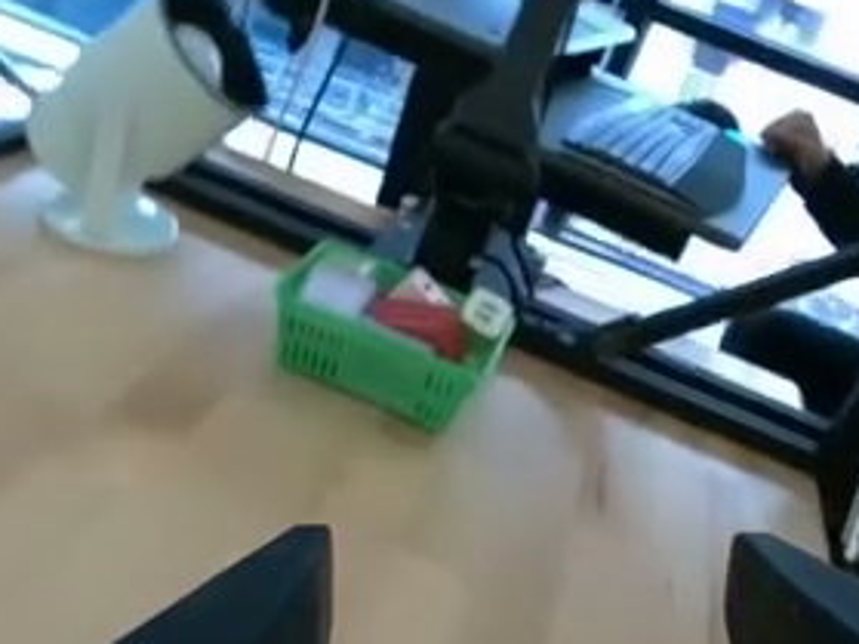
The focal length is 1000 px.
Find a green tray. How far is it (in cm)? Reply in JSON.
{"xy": [392, 349], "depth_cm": 65.6}
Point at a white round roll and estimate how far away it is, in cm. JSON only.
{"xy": [201, 63], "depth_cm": 70.5}
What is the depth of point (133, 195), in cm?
74.4
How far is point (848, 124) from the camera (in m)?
3.318
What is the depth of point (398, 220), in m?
0.946
